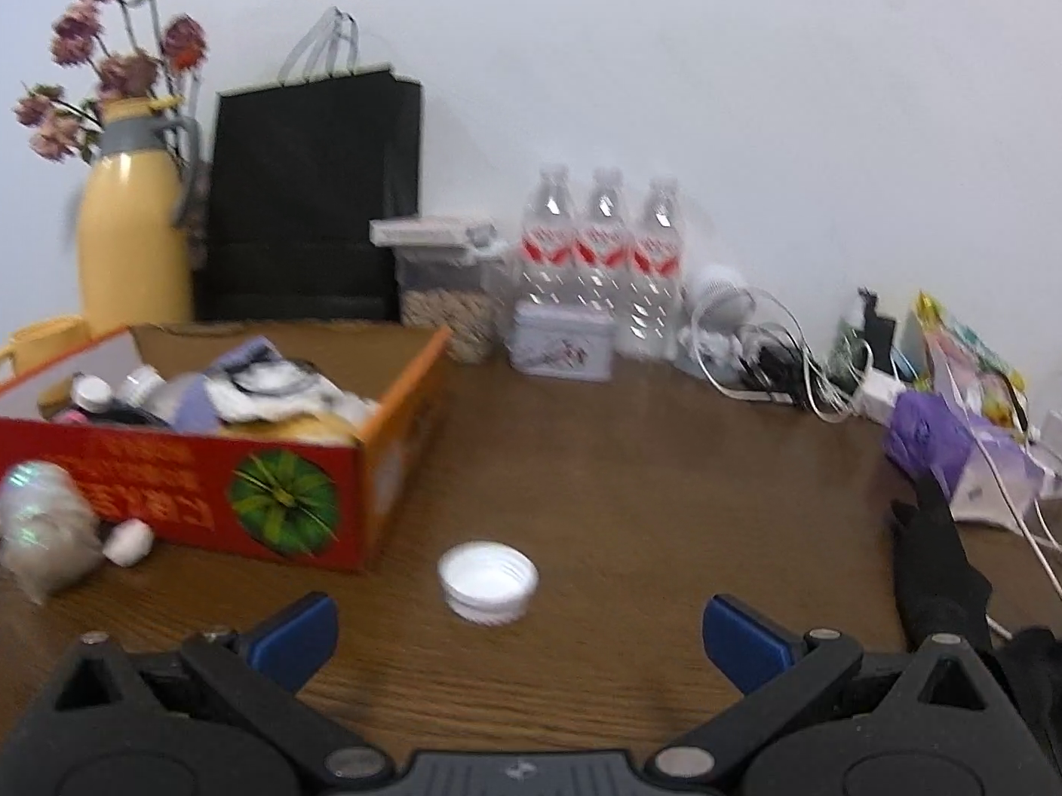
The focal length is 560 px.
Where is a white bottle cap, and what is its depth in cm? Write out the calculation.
Pixel: (489, 581)
Edges: (440, 560), (529, 603)
Size in pixels = sqrt((529 - 440)**2 + (603 - 560)**2) = 99 px
True size ~ 4.6 cm
Depth = focal length * true size / size in pixels = 560 * 4.6 / 99 = 26.0 cm
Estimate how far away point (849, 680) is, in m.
0.076
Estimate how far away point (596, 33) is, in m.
0.520
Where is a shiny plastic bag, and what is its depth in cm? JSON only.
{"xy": [47, 518], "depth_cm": 19.5}
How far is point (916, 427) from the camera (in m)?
0.400
